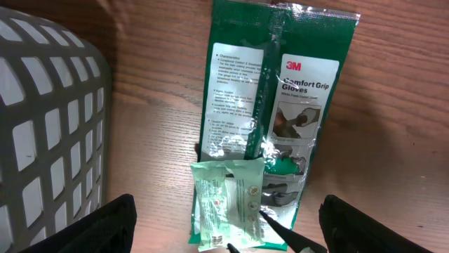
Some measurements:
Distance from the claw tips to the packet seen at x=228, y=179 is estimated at 163 mm.
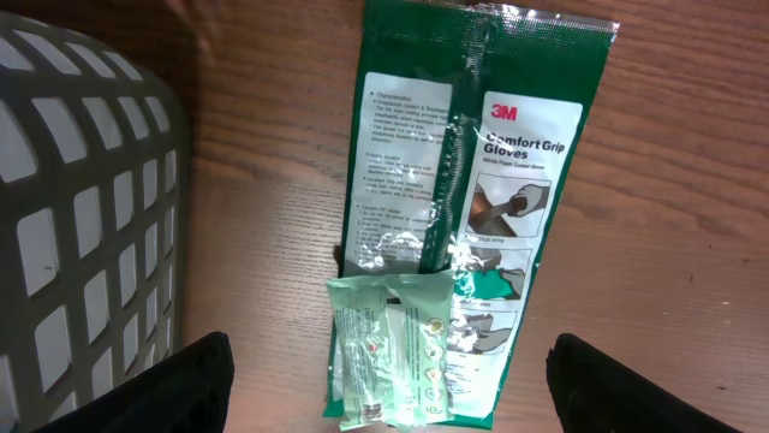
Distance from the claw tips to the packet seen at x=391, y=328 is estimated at 164 mm.
